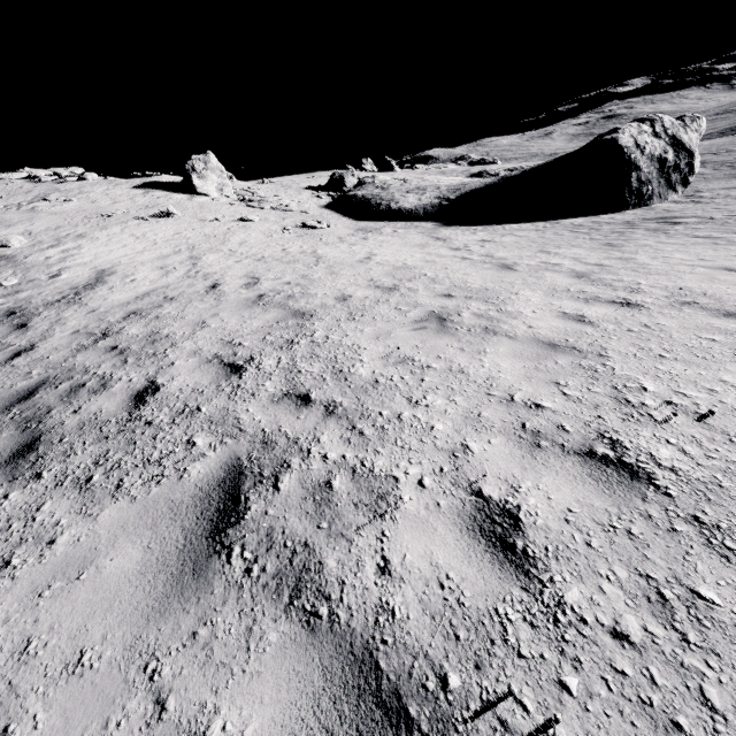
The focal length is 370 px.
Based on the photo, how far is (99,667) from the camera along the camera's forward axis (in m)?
1.90

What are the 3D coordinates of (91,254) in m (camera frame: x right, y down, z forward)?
(-10.61, -4.35, 14.12)

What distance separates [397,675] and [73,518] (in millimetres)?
2662

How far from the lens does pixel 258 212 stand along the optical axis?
81.7 ft

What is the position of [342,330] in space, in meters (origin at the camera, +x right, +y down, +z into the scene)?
(-0.40, -0.58, 5.71)

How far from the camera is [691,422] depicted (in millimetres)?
3021

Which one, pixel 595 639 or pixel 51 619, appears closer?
pixel 595 639

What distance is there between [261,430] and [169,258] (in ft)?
41.9

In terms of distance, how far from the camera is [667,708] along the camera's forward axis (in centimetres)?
153

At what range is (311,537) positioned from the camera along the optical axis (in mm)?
2432

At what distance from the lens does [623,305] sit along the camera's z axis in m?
5.47

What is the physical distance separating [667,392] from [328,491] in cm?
325

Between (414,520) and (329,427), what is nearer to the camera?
(414,520)

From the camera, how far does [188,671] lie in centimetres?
185

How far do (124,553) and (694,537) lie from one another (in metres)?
3.56

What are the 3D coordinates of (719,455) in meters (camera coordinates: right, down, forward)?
(2.54, 0.64, 2.66)

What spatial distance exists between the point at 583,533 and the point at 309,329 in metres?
4.57

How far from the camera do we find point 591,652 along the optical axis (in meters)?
1.72

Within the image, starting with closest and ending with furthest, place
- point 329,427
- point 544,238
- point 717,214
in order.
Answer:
1. point 329,427
2. point 544,238
3. point 717,214

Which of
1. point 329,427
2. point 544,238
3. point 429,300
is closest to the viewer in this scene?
point 329,427

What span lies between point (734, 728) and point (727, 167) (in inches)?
1683

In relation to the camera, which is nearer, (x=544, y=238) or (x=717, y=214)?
(x=544, y=238)

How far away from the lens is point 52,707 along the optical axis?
178 cm
